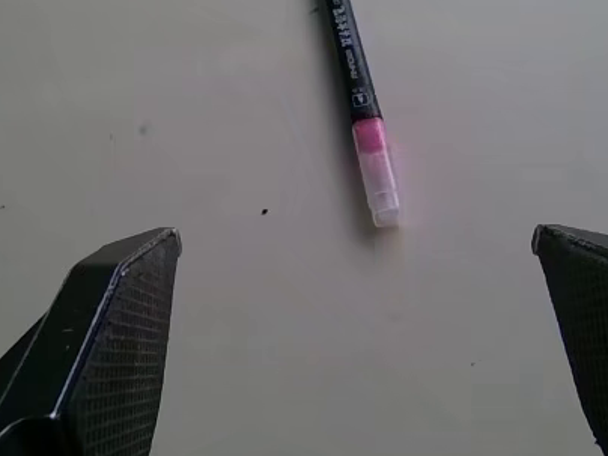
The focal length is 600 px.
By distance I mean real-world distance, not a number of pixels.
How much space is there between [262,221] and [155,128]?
0.199 ft

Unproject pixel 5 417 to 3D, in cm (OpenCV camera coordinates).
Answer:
(-2.9, 1.8, 5.6)

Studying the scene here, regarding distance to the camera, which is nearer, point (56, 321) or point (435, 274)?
point (56, 321)

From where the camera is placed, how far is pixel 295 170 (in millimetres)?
197

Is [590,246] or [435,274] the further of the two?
[435,274]

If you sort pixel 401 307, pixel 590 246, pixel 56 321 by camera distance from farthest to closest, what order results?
pixel 401 307 > pixel 590 246 > pixel 56 321

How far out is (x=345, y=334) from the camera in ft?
0.54

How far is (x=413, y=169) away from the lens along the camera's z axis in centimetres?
19.0

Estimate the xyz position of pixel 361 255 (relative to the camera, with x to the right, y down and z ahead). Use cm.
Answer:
(1.7, 0.8, 17.7)

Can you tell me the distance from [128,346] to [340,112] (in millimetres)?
147

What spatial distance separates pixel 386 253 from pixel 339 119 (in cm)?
5.4

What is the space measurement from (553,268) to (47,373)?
0.255 feet

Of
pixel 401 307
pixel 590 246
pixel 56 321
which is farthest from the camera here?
pixel 401 307

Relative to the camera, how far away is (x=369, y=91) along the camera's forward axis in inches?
7.73

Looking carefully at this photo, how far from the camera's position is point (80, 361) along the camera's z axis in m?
0.06

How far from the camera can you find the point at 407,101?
204 mm

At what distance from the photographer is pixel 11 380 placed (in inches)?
2.36

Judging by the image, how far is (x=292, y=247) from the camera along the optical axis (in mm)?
182

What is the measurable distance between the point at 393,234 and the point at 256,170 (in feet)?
0.17

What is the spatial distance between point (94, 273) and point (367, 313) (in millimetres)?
104

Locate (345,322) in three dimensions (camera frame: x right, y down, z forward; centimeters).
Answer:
(1.1, 2.6, 16.6)

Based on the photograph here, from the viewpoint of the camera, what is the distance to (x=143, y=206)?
0.20m
